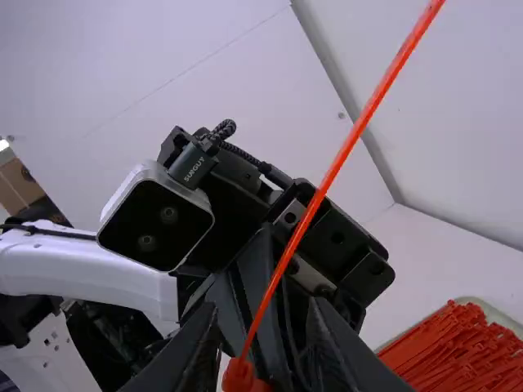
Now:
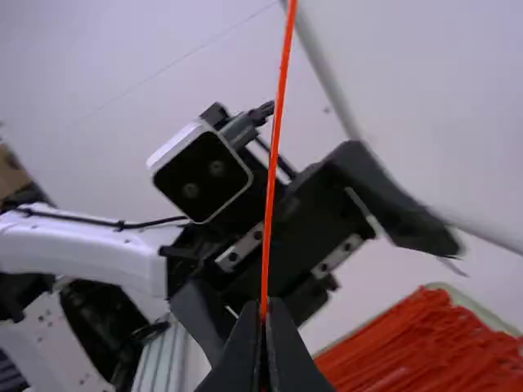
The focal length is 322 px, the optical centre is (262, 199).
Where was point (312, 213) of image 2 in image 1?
moved
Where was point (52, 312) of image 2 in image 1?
[59, 335]
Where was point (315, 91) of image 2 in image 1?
[328, 96]
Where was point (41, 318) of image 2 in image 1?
[47, 342]
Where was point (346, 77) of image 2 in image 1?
[361, 82]
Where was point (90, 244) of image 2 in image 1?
[96, 266]
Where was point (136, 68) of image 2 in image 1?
[145, 78]
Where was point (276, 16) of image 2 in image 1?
[288, 21]
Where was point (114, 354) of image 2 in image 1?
[128, 365]
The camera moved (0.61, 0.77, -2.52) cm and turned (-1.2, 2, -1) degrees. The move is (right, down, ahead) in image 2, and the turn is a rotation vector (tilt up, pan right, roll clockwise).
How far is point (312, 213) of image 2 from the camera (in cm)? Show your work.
Same point in image 1: it moved, so can't triangulate
Depth ≈ 19.1 cm
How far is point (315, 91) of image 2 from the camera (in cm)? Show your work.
Same point in image 1: (328, 96)
Lens distortion: small
With the camera's turn undone = (328, 96) rotated by (1.2, -2, 1) degrees = (319, 90)
Disparity in x = 319 − 315 = 4 px, too small to triangulate
Depth ≈ 86.9 cm
